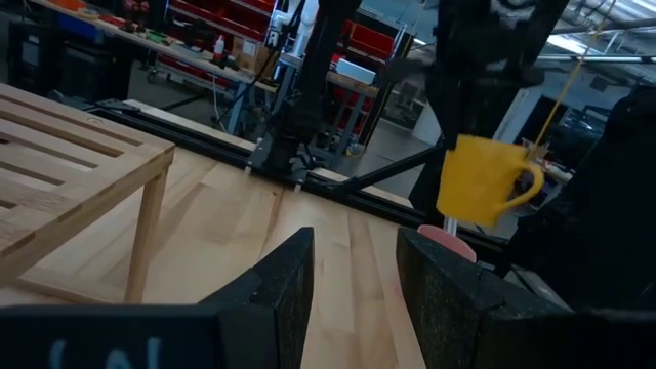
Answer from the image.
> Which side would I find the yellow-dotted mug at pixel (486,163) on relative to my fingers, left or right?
right
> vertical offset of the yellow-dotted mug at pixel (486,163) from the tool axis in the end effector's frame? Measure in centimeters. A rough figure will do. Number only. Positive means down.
5
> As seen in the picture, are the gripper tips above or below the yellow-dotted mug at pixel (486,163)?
below
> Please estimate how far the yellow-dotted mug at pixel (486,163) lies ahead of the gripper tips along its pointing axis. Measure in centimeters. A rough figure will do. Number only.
27
